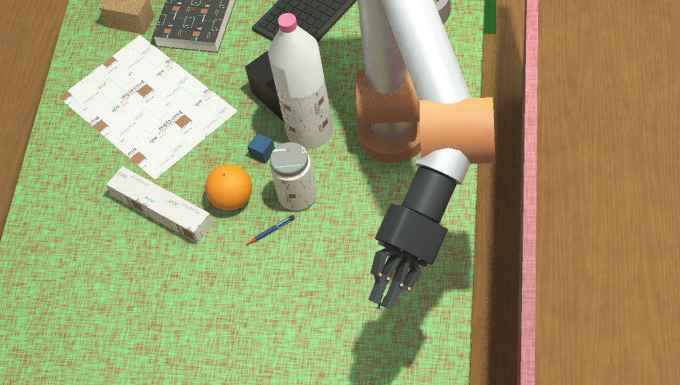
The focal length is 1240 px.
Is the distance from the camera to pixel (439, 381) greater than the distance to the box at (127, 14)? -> No
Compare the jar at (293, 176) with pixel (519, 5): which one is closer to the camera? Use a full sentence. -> Checking the jar at (293, 176) against pixel (519, 5), the one with less depth is the jar at (293, 176).
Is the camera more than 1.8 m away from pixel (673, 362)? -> Yes
